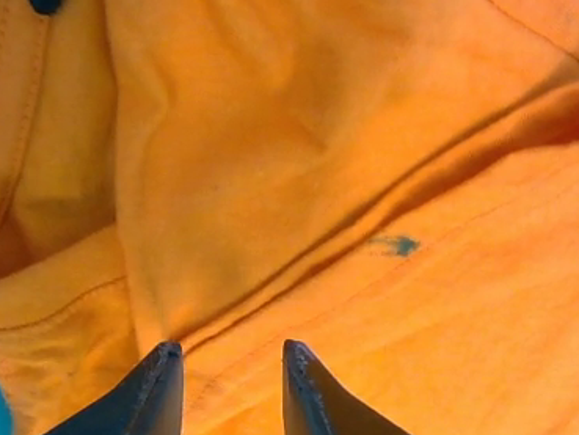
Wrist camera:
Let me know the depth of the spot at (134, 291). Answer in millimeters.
148
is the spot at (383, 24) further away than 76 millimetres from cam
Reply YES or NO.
YES
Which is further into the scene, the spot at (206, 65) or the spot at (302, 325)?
spot at (302, 325)
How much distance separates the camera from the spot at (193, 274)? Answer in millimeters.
153
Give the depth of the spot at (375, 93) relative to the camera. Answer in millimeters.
152
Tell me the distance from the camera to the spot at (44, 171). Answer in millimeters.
144
